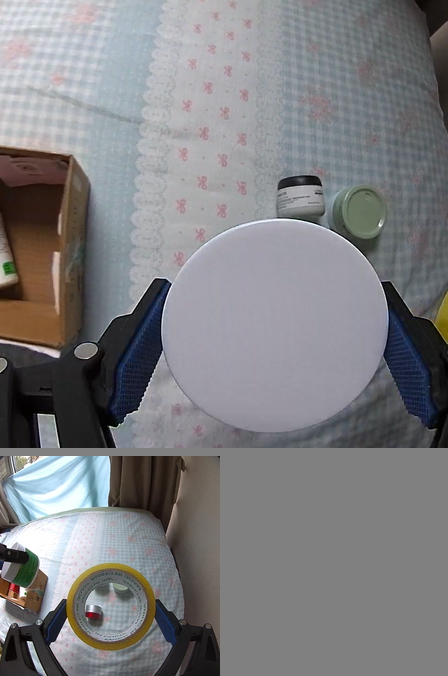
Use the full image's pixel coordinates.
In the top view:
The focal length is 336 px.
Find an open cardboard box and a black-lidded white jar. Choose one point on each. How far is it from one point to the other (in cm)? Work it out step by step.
Open cardboard box: at (70, 259), depth ≈ 25.4 cm
Black-lidded white jar: at (299, 196), depth ≈ 37.8 cm
Offset in the image plane ≈ 21.7 cm
Depth offset = 37.8 - 25.4 = 12.4 cm
Distance = √(offset in the image plane² + depth offset²) = √(21.7² + 12.4²) = 25.0 cm
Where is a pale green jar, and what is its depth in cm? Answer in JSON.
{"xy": [357, 212], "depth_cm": 40.8}
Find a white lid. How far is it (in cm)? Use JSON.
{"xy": [273, 323], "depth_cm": 8.8}
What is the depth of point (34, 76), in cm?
32.3
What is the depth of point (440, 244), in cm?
49.9
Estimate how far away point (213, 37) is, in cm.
41.8
